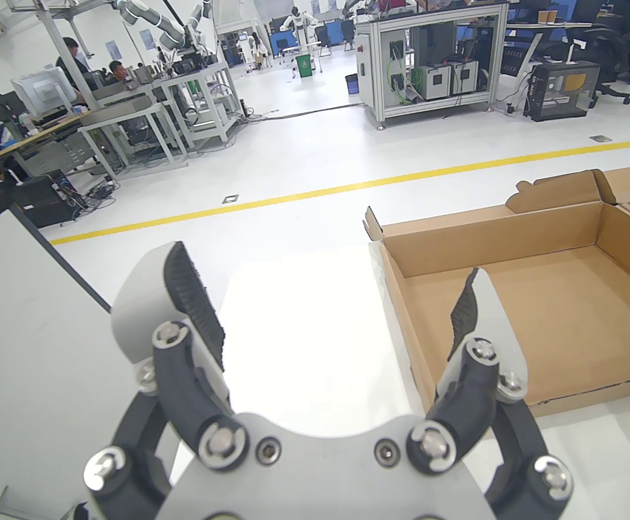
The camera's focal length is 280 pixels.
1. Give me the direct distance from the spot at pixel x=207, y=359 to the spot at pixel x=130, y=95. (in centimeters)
Looks like 412.5 centimeters.
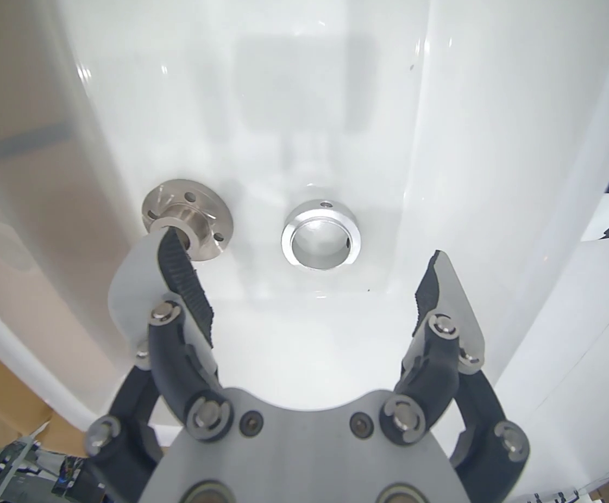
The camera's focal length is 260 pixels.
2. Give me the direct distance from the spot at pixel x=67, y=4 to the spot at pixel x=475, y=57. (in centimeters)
Looks like 19.4 centimeters.
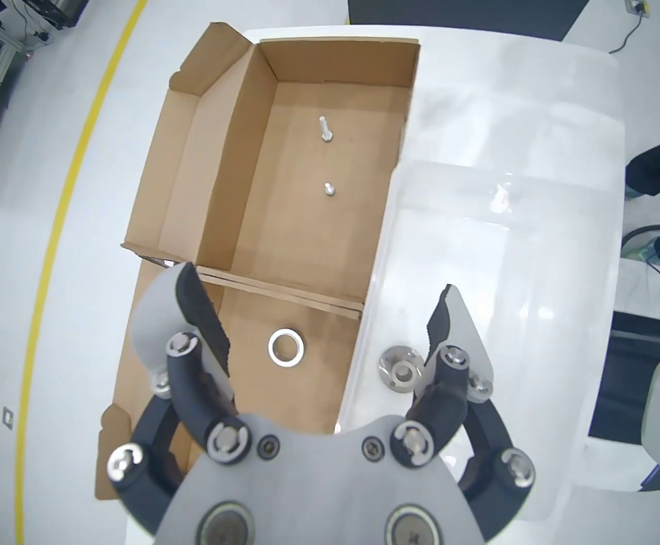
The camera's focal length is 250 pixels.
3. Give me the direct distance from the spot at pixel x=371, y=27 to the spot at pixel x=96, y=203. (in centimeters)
Looks like 163.9 centimeters.
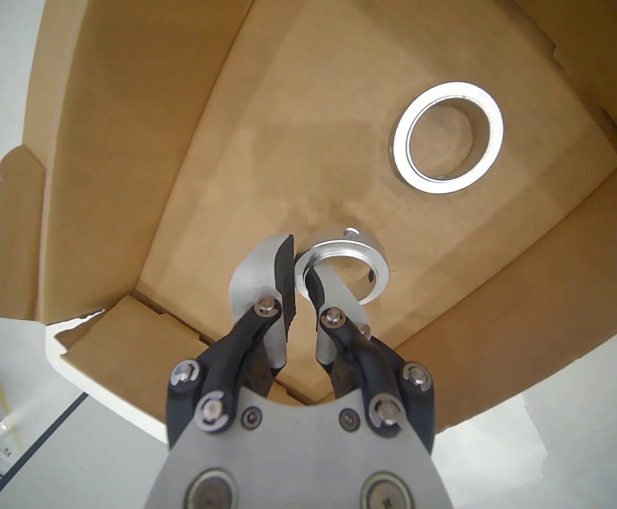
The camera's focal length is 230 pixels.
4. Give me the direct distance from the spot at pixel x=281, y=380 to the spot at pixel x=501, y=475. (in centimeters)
Looks like 30.0 centimeters.
